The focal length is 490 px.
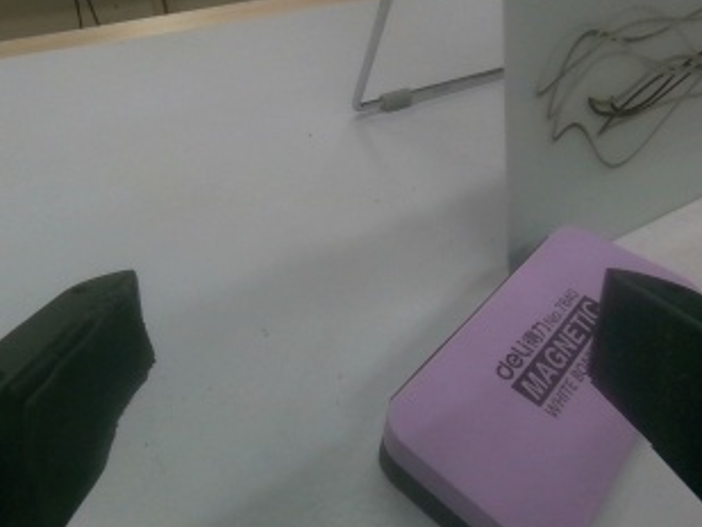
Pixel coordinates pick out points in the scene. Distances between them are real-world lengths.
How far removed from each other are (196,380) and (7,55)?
12.23 inches

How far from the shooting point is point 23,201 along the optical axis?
0.22 metres

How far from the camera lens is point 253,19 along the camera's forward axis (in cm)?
38.2

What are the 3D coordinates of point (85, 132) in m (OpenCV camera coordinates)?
(-0.147, -0.072, 0.262)

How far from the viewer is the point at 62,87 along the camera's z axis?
29.6 cm

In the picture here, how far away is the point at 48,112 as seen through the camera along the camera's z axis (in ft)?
0.90

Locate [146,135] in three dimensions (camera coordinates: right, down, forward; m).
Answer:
(-0.113, -0.071, 0.264)

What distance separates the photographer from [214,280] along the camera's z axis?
0.19 metres

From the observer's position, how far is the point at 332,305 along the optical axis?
7.40 inches

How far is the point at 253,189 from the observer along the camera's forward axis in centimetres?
23.5

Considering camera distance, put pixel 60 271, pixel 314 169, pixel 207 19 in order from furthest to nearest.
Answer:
pixel 207 19 > pixel 314 169 > pixel 60 271

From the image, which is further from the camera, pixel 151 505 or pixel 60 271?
pixel 60 271

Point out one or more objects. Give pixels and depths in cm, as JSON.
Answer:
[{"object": "eraser", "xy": [505, 405], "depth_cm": 13.2}]

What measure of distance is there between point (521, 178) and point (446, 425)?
0.10m

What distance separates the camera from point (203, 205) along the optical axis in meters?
0.23

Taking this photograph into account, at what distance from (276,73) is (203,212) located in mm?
142

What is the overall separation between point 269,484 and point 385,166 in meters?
0.16

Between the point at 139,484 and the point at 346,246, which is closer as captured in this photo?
the point at 139,484
